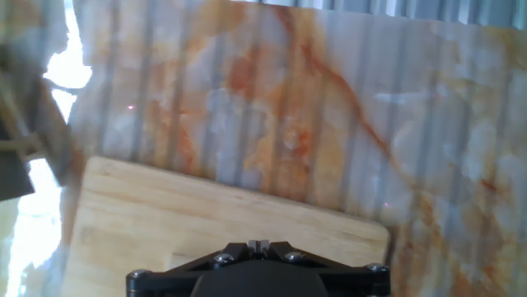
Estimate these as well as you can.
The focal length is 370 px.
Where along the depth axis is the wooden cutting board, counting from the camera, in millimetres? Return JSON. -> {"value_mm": 408}
